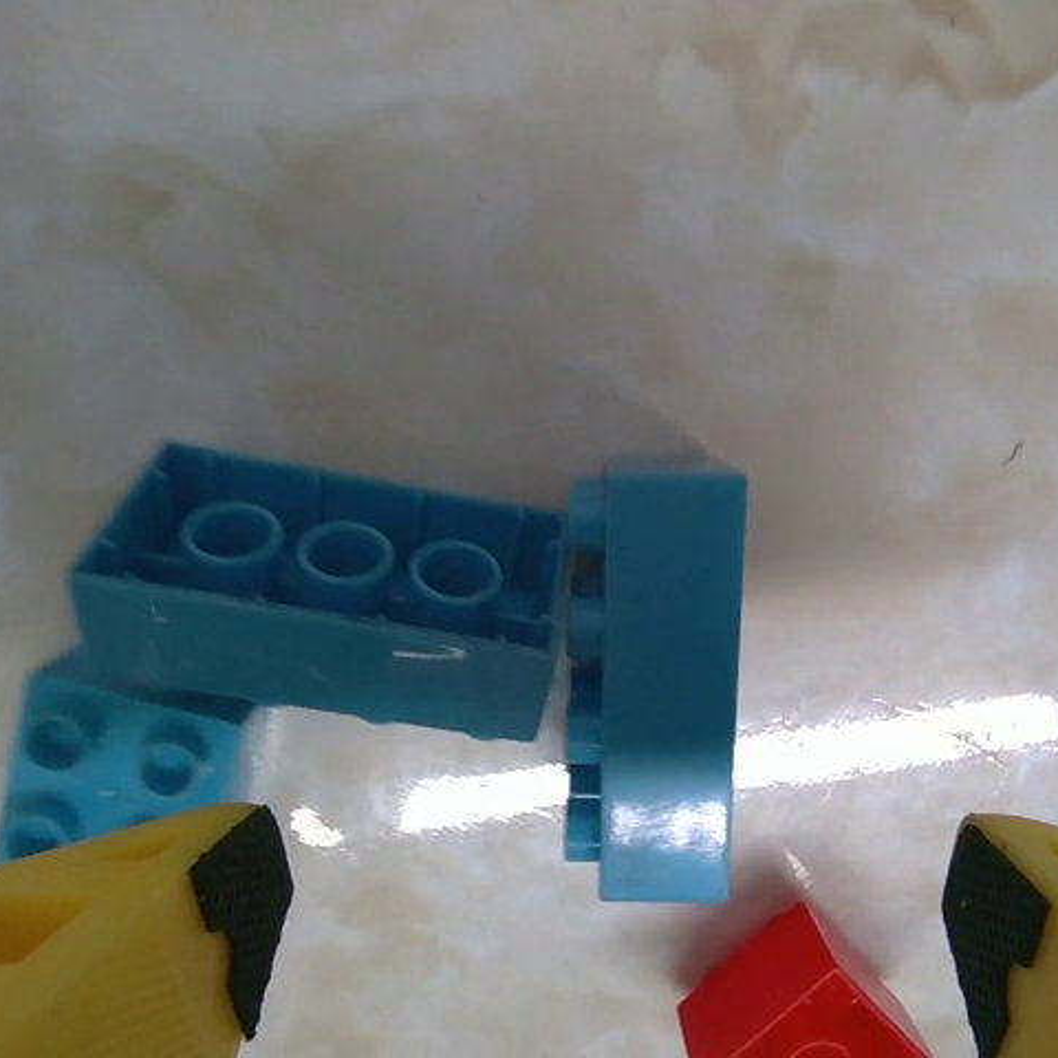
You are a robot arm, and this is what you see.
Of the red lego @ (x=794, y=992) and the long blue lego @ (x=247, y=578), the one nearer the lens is the long blue lego.
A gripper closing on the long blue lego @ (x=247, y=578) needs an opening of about 3.5 centimetres.
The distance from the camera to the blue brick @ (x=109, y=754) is 12.8 centimetres.
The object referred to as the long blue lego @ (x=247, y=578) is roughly 6.3 centimetres long.
